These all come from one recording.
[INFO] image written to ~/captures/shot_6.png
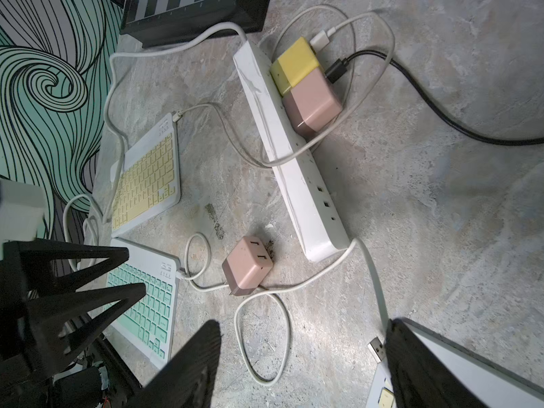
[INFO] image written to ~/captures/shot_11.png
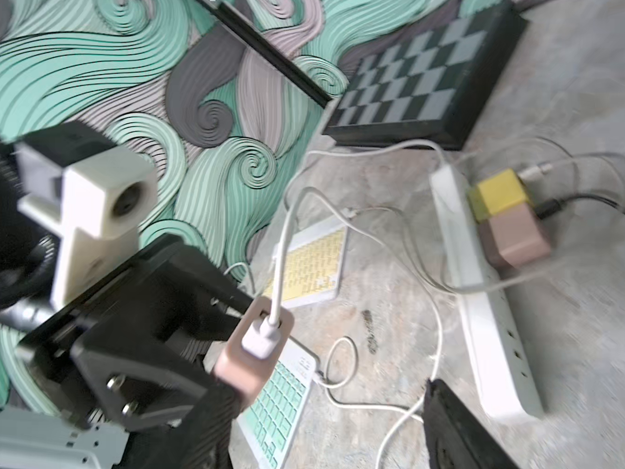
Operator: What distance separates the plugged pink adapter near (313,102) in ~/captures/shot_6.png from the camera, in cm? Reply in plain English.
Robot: I'd say 20.2 centimeters.
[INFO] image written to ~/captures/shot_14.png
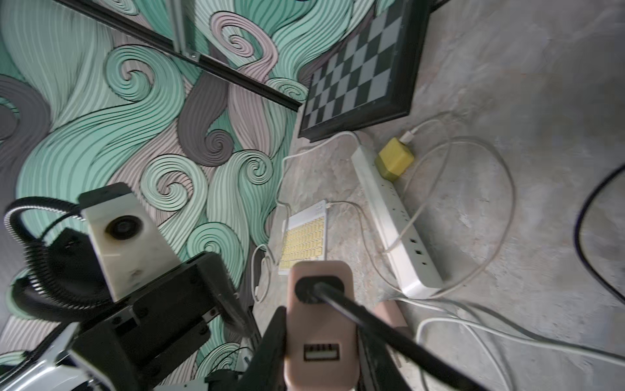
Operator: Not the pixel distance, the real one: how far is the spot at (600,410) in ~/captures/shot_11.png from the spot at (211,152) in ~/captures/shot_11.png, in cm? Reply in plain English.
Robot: My estimate is 78.9 centimeters.
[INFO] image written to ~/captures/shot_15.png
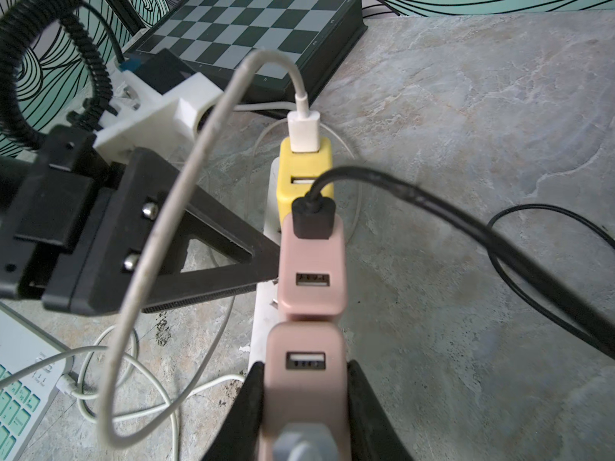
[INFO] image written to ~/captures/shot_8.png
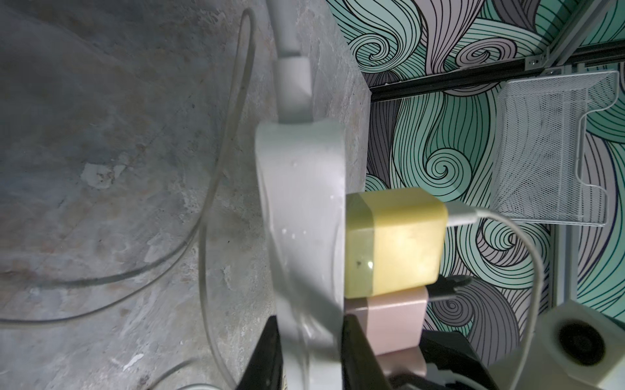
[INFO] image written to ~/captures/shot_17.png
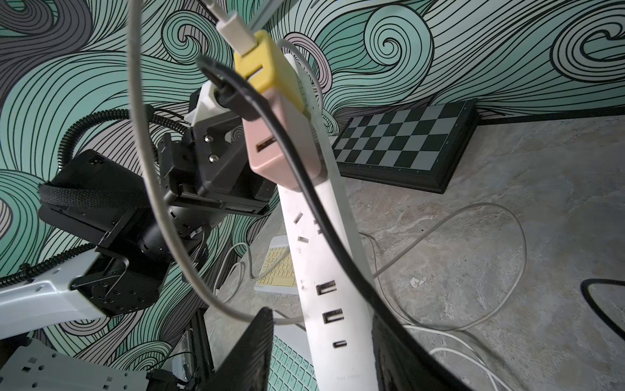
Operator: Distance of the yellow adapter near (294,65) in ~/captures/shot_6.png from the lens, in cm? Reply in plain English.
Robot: 22.0 centimeters or so.
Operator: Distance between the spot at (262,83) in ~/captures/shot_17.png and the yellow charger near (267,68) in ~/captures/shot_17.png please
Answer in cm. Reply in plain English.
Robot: Around 0.9 centimeters, point to point.
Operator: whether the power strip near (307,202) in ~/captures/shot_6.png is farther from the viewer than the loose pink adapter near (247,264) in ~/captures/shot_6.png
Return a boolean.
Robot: false
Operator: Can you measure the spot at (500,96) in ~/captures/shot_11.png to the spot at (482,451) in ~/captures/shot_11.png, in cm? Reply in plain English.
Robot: Just about 39.7 centimeters.
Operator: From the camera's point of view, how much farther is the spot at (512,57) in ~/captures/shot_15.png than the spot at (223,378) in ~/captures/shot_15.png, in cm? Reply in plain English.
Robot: The spot at (512,57) in ~/captures/shot_15.png sits 6.6 centimeters further back.
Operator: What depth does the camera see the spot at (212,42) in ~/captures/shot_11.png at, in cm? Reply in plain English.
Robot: Roughly 74.7 centimeters from the viewpoint.
